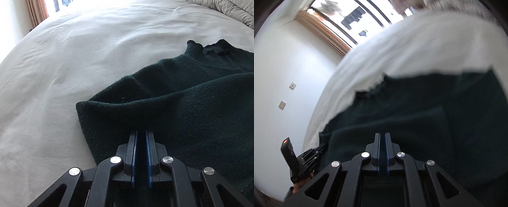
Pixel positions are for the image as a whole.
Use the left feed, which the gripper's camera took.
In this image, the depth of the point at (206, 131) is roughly 11 cm.
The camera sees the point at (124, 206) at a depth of 8 cm.
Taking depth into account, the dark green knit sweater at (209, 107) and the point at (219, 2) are 110 cm apart.
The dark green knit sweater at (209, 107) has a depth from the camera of 12 cm.
